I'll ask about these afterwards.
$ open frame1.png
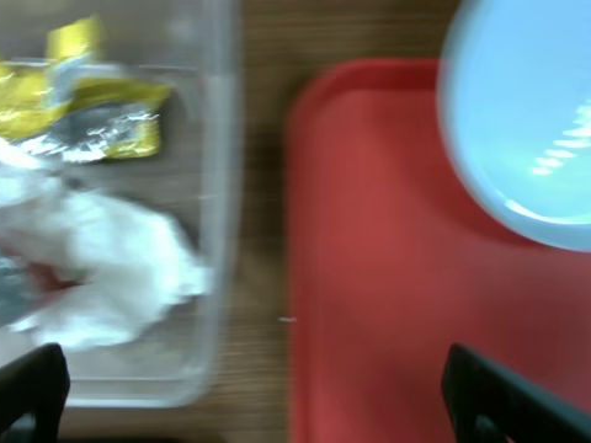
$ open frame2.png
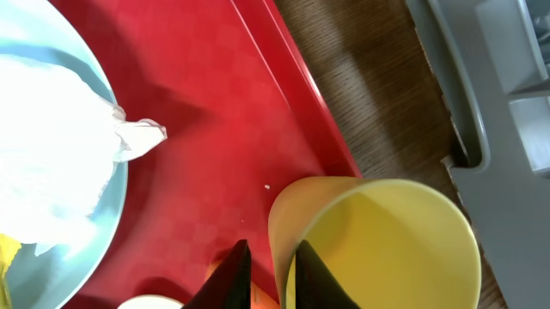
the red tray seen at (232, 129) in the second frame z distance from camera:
0.163 m
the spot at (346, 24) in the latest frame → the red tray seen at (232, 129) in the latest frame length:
0.099 m
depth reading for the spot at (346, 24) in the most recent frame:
0.177 m
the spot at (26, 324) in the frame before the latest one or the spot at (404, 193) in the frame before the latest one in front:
the spot at (26, 324) in the frame before the latest one
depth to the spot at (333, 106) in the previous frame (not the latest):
0.255 m
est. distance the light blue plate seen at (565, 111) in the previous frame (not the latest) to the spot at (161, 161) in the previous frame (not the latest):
0.247 m
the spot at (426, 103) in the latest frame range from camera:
0.198 m
